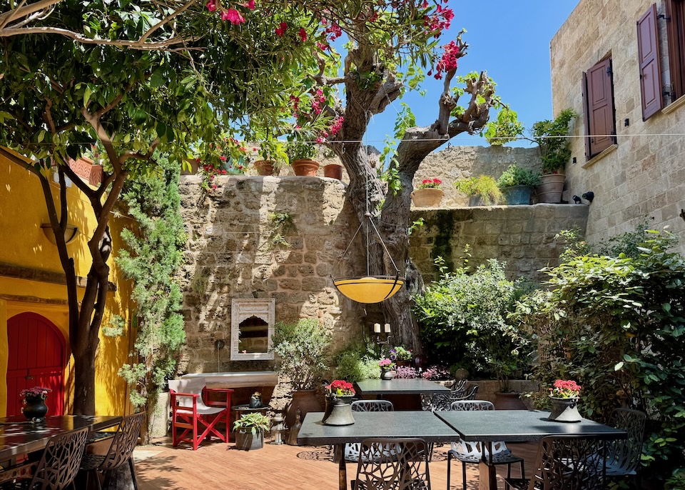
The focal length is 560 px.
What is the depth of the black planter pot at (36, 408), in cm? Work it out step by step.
Opposite edges: (35, 396), (35, 422)
Physical size ≈ 19.3 cm
Size in pixels = 422 - 396 = 26 px
Distance = focal length * physical size / size in pixels = 560 * 19.3 / 26 = 415.7 cm
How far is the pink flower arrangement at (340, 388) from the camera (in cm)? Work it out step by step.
Opposite edges: (326, 389), (353, 386)
Physical size ≈ 18.3 cm
Size in pixels = sqrt((353 - 326)^2 + (389 - 386)^2) = 27 px
Distance = focal length * physical size / size in pixels = 560 * 18.3 / 27 = 379.6 cm
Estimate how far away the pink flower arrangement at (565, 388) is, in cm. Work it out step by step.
Opposite edges: (549, 388), (580, 390)
Physical size ≈ 21.1 cm
Size in pixels = sqrt((580 - 549)^2 + (390 - 388)^2) = 31 px
Distance = focal length * physical size / size in pixels = 560 * 21.1 / 31 = 381.2 cm
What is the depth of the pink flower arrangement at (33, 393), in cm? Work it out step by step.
Opposite edges: (20, 392), (51, 391)
Physical size ≈ 24.2 cm
Size in pixels = sqrt((51 - 20)^2 + (392 - 391)^2) = 31 px
Distance = focal length * physical size / size in pixels = 560 * 24.2 / 31 = 437.2 cm
